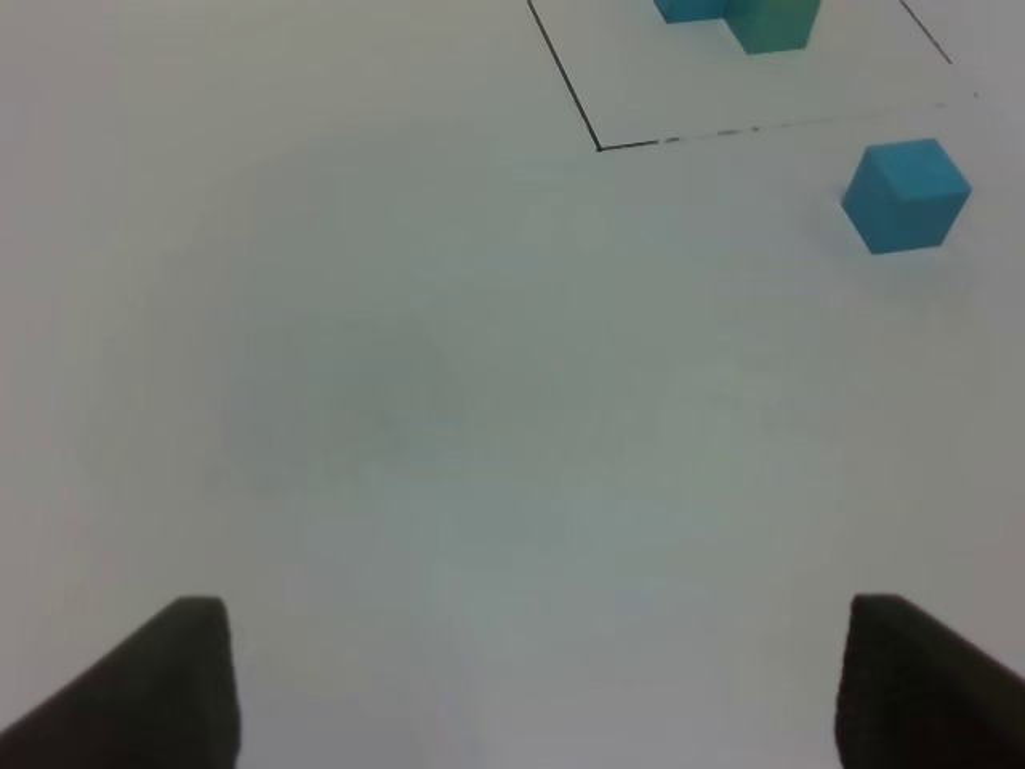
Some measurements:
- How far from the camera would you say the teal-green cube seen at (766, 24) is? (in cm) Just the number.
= 58.1
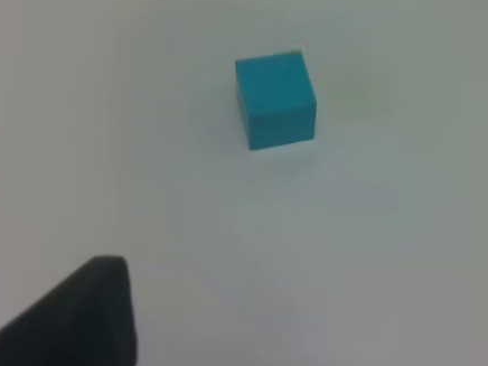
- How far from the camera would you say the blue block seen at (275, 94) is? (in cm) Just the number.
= 36.9
